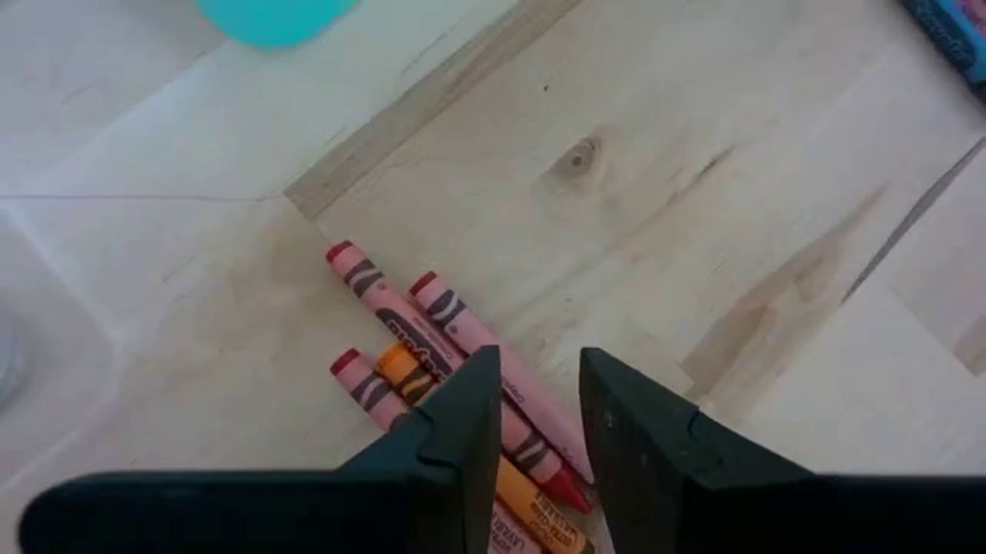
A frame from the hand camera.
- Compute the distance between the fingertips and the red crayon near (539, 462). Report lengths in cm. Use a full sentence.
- From the end effector fingertips to the red crayon near (539, 462) it is 3.0 cm.
